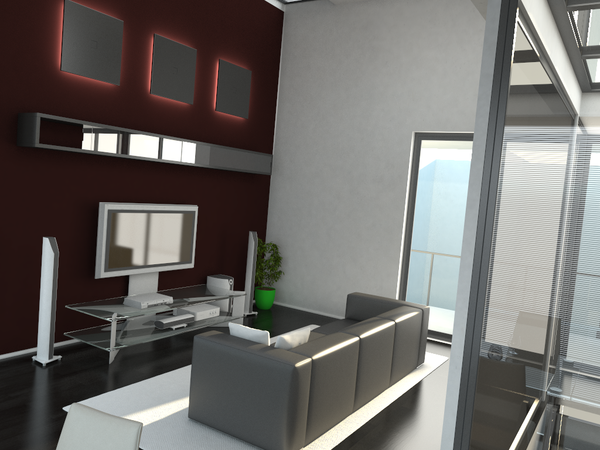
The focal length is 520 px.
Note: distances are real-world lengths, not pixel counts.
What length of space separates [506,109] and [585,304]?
77 cm

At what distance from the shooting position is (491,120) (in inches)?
78.7

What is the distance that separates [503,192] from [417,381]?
3.62 m

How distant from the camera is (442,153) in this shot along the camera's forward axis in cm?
679

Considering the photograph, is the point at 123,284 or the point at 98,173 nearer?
the point at 98,173

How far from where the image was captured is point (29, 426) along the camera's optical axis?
362cm

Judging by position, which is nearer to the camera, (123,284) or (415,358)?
(415,358)

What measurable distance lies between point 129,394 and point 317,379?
5.49 feet

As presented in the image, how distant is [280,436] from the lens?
3428mm

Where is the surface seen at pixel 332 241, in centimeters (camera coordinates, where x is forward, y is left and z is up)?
(756, -47, -23)

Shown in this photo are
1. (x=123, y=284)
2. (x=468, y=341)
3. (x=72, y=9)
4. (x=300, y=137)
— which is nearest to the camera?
(x=468, y=341)

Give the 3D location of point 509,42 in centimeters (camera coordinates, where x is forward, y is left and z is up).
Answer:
(196, -79, 69)

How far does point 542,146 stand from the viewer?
6.26ft

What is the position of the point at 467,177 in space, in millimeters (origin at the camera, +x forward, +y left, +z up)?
(6623, -2132, 609)

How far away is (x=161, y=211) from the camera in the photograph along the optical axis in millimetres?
6063

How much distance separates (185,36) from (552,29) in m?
5.27

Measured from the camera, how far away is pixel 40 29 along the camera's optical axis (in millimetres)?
4838

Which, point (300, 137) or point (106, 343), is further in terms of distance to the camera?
point (300, 137)

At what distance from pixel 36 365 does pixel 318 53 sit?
18.1 ft

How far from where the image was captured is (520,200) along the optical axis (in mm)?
1951

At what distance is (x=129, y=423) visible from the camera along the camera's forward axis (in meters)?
1.77

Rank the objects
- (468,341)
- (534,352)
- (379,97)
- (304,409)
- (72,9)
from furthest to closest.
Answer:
1. (379,97)
2. (72,9)
3. (304,409)
4. (468,341)
5. (534,352)

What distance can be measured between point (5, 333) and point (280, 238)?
4.11 metres
